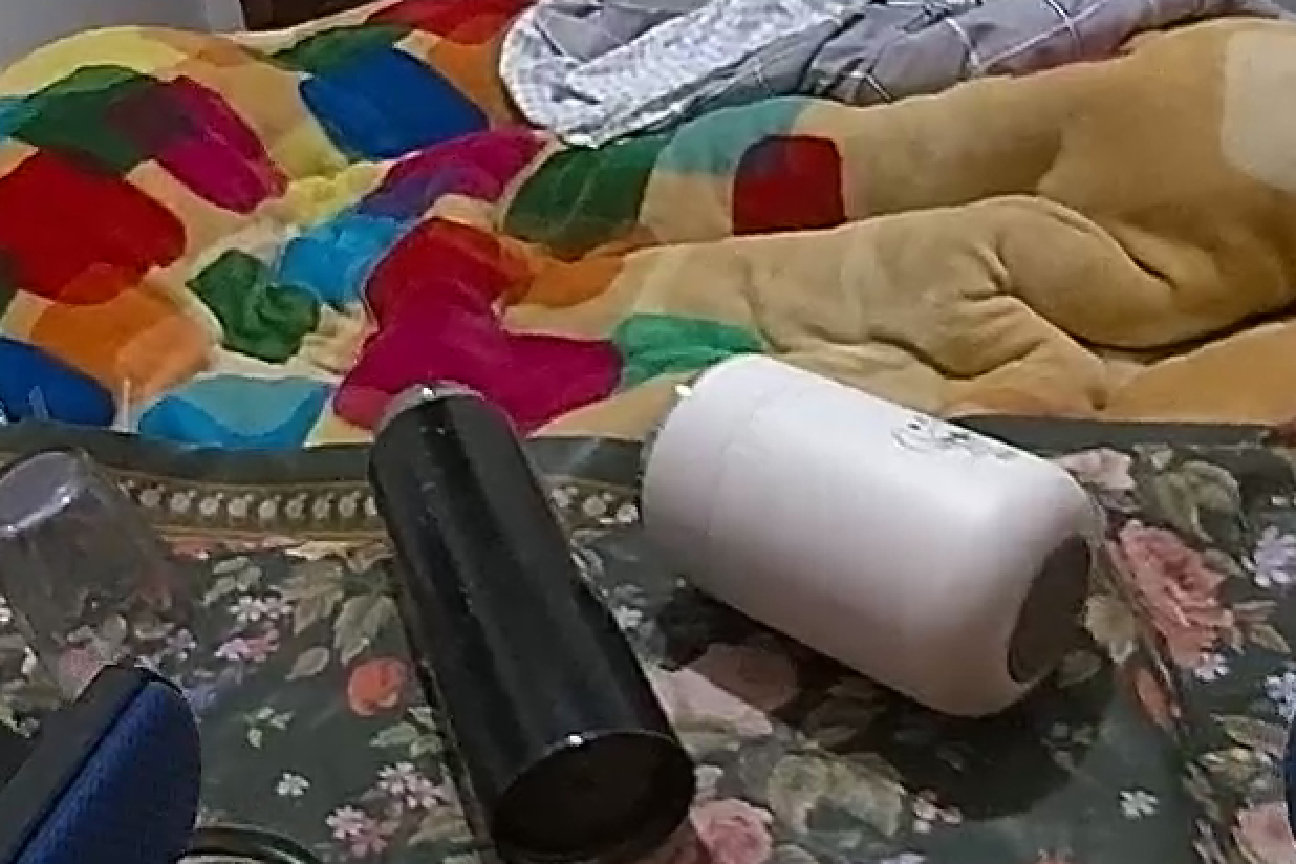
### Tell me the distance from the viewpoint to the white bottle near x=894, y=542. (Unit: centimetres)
Approximately 36.6 centimetres.

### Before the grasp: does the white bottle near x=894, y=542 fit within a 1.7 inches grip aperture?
no

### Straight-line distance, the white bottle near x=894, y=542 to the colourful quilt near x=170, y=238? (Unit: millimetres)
I'd say 708 millimetres.

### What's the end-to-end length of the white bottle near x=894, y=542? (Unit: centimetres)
It's about 14.6 centimetres long.

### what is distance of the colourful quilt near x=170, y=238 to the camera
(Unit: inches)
The camera is 35.1 inches from the colourful quilt near x=170, y=238.

